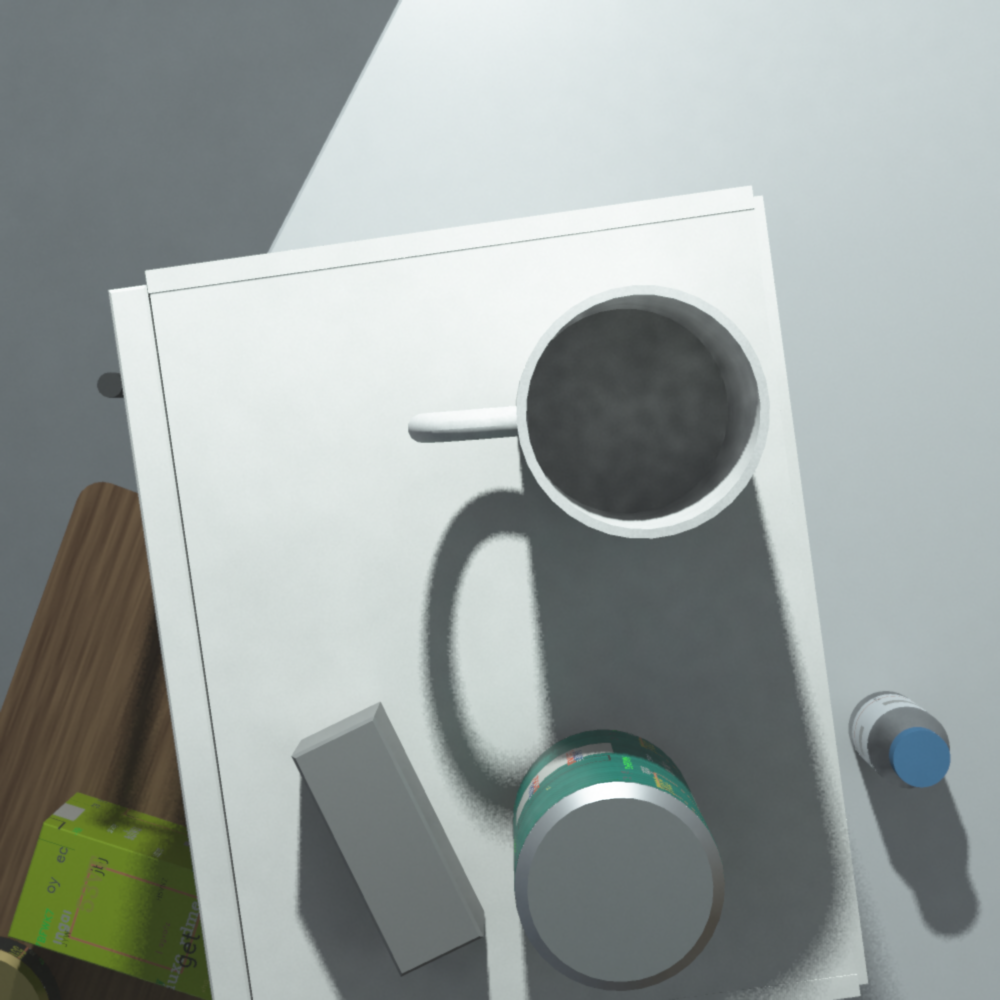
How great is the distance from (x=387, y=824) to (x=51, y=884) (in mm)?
464

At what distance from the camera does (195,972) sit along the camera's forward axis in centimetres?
118.3

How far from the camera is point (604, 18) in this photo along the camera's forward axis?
4.117 feet

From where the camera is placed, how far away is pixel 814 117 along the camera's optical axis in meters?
1.257

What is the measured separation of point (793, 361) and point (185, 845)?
1.434 ft

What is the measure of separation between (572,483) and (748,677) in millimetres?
96

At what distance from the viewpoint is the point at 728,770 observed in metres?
0.811

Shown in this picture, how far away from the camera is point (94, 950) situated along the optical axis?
3.879 feet

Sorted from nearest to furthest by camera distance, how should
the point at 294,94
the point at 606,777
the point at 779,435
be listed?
the point at 606,777
the point at 779,435
the point at 294,94

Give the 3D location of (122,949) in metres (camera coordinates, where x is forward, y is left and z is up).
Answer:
(1.182, 0.201, -0.240)

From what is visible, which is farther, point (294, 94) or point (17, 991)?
point (294, 94)

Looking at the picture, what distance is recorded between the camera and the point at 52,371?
1.880 m

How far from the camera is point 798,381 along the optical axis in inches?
49.73

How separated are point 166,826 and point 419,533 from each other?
0.510 m

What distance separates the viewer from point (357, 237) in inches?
49.63

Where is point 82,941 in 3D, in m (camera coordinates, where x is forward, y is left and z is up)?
(1.182, 0.223, -0.235)

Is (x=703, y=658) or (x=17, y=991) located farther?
(x=17, y=991)
